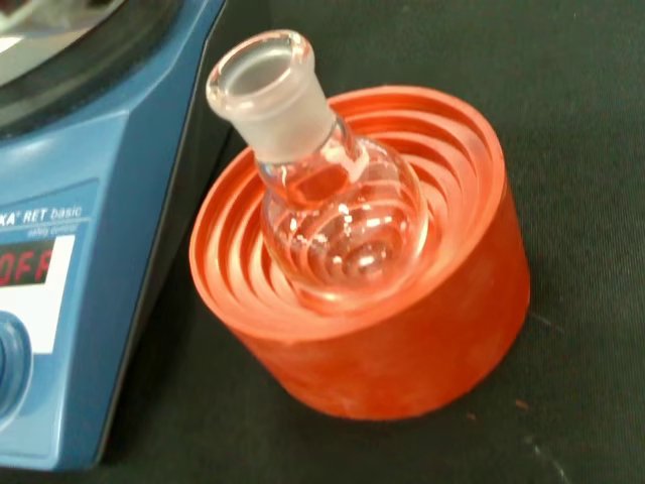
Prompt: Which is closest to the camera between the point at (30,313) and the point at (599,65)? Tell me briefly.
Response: Closer: the point at (30,313)

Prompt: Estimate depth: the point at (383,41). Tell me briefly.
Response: Roughly 303 millimetres.

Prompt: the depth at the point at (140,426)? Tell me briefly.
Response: 209 millimetres.

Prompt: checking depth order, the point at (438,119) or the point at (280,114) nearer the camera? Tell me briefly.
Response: Should be the point at (280,114).

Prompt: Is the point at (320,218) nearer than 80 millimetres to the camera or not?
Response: no

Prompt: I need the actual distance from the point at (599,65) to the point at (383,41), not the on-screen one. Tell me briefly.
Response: Somewhere around 105 millimetres.

